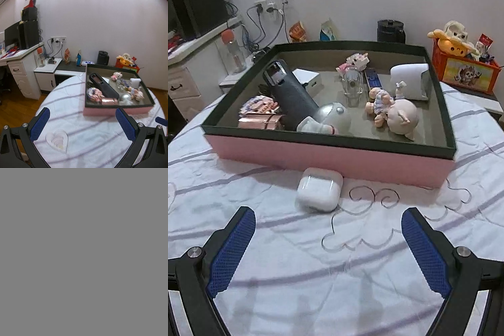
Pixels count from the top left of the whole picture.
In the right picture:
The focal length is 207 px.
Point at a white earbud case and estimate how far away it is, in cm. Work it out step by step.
Position in the image: (319, 193)
Edge pixels: (298, 183), (340, 194)
Size in the image = sqrt((340 - 298)**2 + (194 - 183)**2) = 43 px
Real size ~ 4.3 cm
Depth = focal length * real size / size in the image = 207 * 4.3 / 43 = 20.7 cm
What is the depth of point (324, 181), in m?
0.200
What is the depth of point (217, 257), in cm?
6.8
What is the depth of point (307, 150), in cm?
20.0
